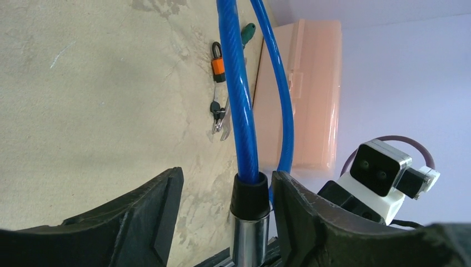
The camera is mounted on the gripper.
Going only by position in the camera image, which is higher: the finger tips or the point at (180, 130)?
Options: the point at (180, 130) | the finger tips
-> the point at (180, 130)
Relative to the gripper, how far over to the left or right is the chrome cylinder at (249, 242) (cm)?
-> Right: 1.4 centimeters
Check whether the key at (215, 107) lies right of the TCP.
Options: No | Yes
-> No
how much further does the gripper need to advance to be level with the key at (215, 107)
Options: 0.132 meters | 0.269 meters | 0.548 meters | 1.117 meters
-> 0.269 meters
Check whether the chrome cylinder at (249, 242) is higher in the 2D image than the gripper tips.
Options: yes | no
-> no
